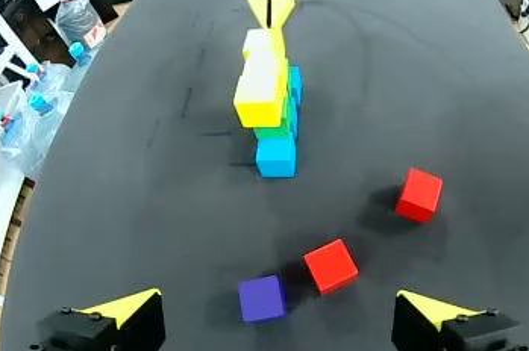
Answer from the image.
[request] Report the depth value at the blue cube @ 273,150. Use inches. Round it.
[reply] About 11 inches.
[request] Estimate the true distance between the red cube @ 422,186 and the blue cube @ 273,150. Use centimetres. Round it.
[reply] About 13 centimetres.
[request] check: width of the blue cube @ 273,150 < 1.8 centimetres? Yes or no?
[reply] No.
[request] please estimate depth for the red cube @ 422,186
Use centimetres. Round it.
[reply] About 24 centimetres.
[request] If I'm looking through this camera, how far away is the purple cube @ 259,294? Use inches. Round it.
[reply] About 9 inches.
